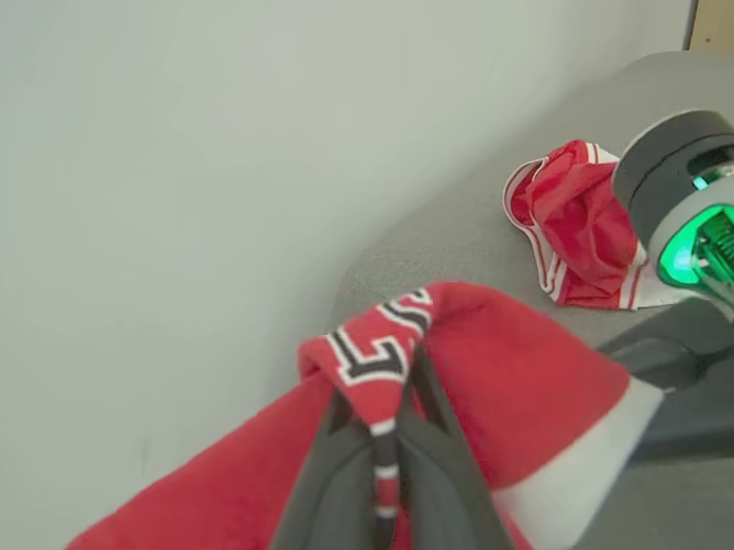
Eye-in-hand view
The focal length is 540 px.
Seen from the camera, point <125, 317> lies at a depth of 57.2 centimetres.
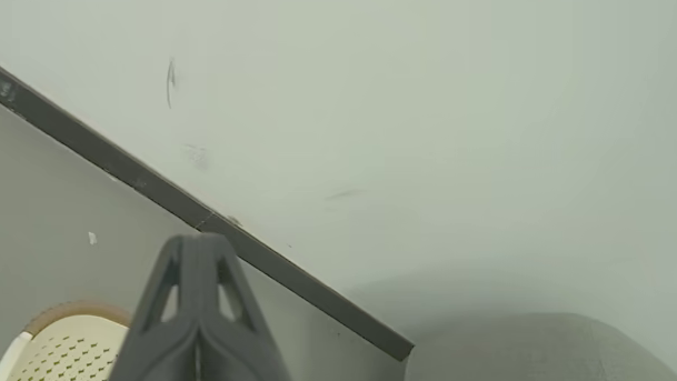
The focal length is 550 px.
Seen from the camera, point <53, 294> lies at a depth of 57.5 centimetres.
